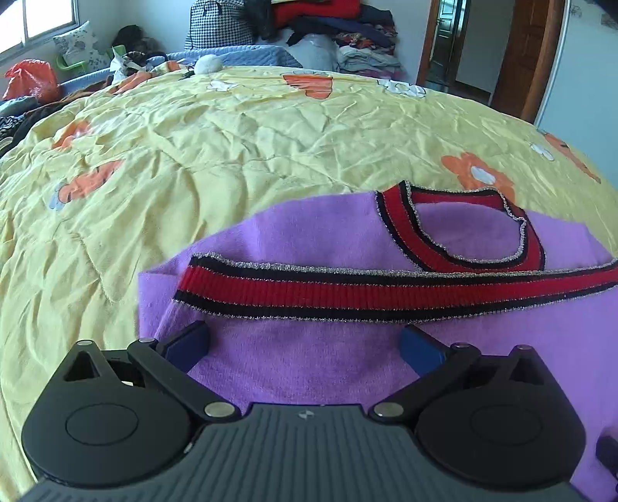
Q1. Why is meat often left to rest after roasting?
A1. So it keeps more of its juices

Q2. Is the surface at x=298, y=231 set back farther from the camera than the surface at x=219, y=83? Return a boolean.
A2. False

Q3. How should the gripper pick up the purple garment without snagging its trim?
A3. Pinch the plain fabric gently

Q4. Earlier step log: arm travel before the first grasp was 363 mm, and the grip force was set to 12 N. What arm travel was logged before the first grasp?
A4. 363 mm

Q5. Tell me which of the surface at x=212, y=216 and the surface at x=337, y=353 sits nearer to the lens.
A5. The surface at x=337, y=353.

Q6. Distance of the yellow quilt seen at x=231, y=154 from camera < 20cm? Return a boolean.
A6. False

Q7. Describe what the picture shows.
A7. A black two-fingered gripper is over a purple garment with red and black trim, laid on a yellow patterned cover, with piled clothes and a doorway behind.

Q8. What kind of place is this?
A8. It looks like a lived-in bedroom with a doorway at the back.

